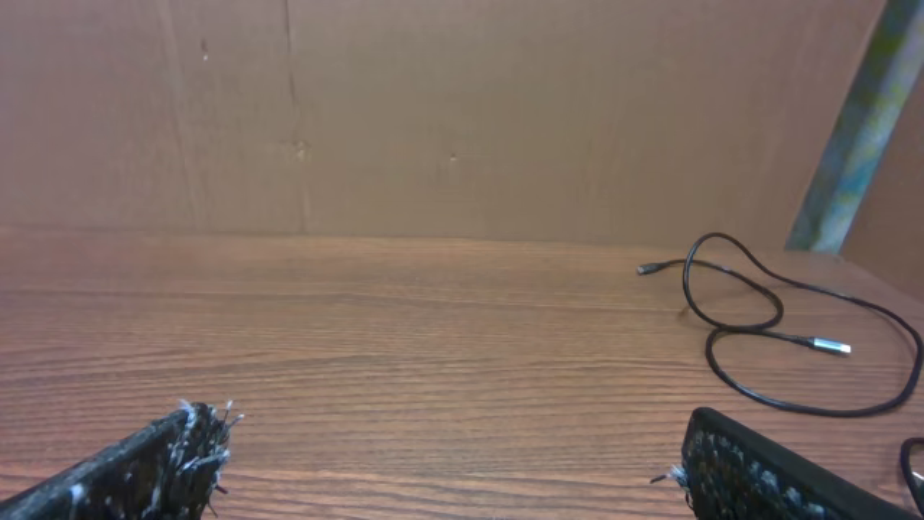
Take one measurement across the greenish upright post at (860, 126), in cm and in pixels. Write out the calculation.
Actual size ≈ 6.9 cm
Opposite edges: (837, 117), (888, 138)
Apparent size = √((888 - 837)² + (138 - 117)²) = 55 px
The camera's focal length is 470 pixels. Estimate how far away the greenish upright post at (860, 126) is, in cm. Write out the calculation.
Depth = focal length · actual size / apparent size = 470 · 6.9 / 55 = 59.0 cm
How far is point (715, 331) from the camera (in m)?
0.455
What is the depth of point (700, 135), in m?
0.589
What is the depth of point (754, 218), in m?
0.639
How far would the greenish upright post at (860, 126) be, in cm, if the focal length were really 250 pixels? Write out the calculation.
Depth = focal length · actual size / apparent size = 250 · 6.9 / 55 = 31.4 cm
